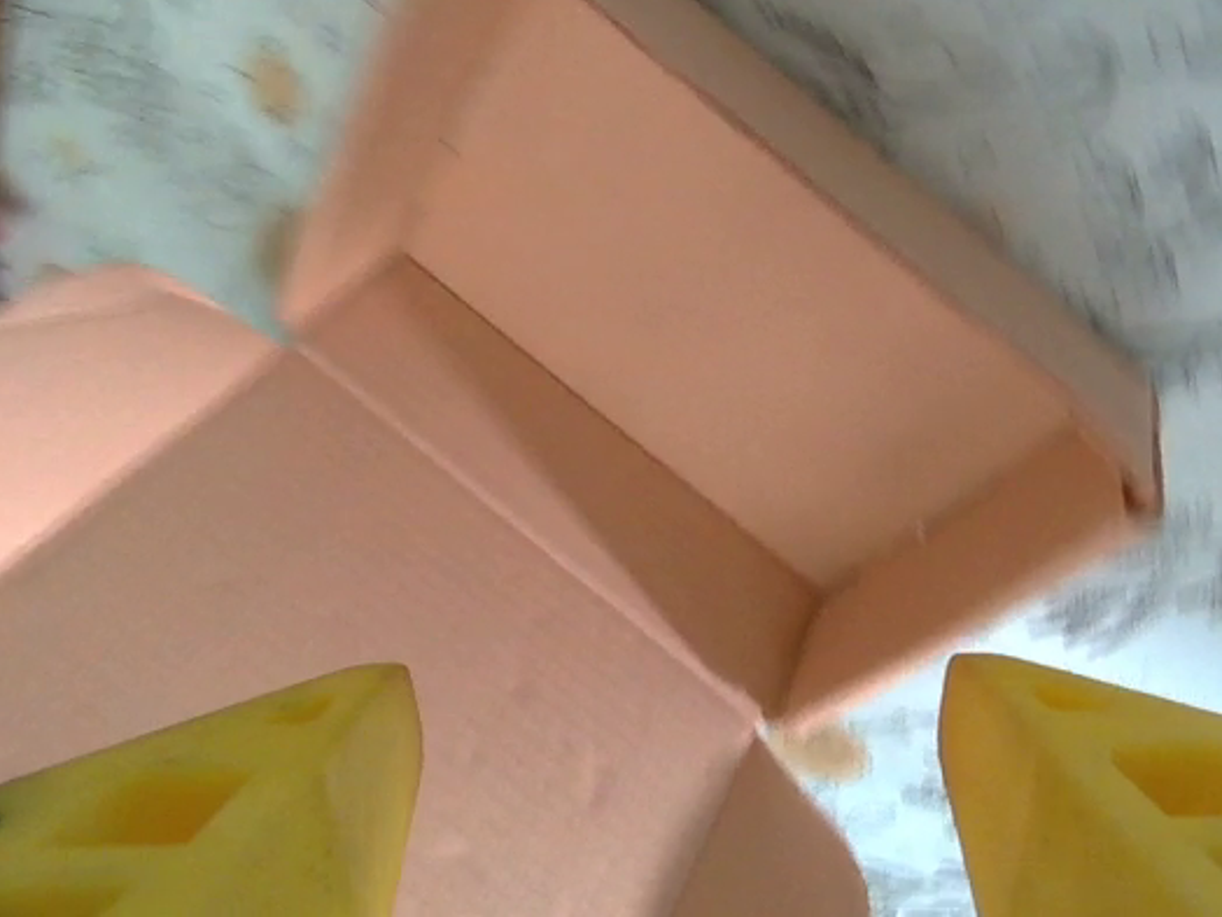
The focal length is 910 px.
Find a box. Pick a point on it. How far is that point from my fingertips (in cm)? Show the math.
Where the fingertips would meet: at (680, 703), depth ≈ 9.3 cm
Box: at (658, 428), depth ≈ 22.7 cm
Forward = object depth - fingertip depth = 22.7 - 9.3 = 13.4 cm
Right of the fingertips ≈ -0.4 cm
Down from the fingertips ≈ -1.8 cm
Distance = √(forward² + right² + down²) = √(13.4² + (-0.4)² + (-1.8)²) = 13.5 cm
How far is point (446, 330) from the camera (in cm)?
22.4
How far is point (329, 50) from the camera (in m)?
0.21
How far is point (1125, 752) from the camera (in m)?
0.07
